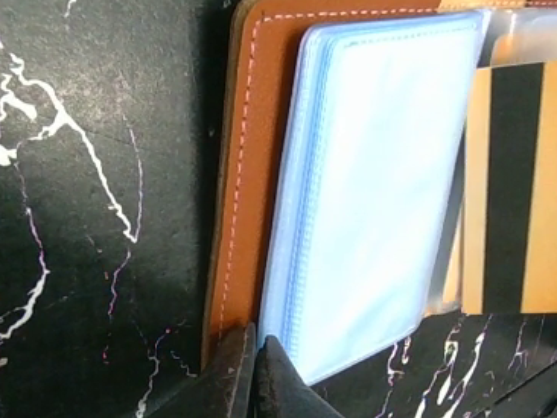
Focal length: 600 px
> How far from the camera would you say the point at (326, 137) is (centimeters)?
12.3
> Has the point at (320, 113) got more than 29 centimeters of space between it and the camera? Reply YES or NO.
NO.
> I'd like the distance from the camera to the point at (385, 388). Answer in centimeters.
21.5
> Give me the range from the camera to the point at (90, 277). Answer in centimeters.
11.5
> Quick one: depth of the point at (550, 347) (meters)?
0.322
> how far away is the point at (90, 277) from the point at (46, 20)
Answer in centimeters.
4.8
